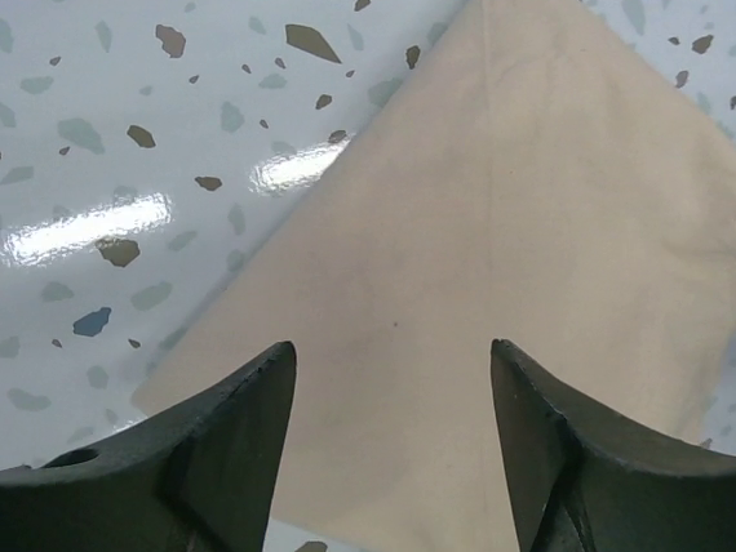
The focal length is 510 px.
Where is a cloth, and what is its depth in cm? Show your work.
Location: (537, 197)
Edges: (321, 532), (682, 98)
Size in pixels = sqrt((682 - 321)**2 + (532 - 98)**2) = 565 px
Physical size ~ 27.1 cm
Depth = focal length * physical size / size in pixels = 510 * 27.1 / 565 = 24.5 cm
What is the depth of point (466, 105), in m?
0.238
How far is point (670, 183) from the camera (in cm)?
26.5
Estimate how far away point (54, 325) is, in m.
0.247
